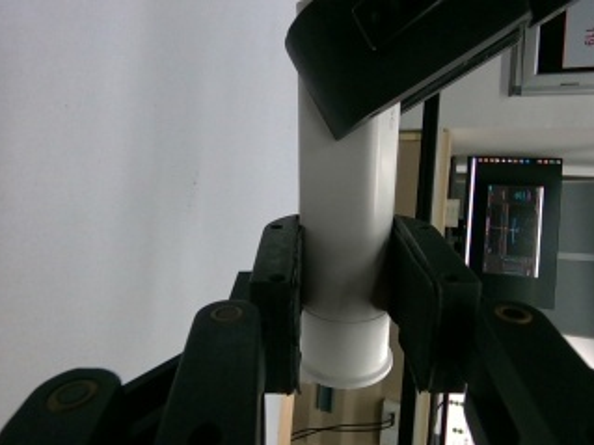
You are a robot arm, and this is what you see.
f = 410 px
Looking through the camera, point 455,99 is about 134.4 cm away.
The distance from the camera to point 511,71 comes out to 129.3 cm.
Of point 142,326 and point 203,235, the shallower in depth is point 142,326.
Point 231,257 appears at a camera distance of 29.6 cm.
The estimated depth of point 155,162 from the camera is 21.6 cm.
Measured from the camera, point 224,310 is 7.0 cm away.
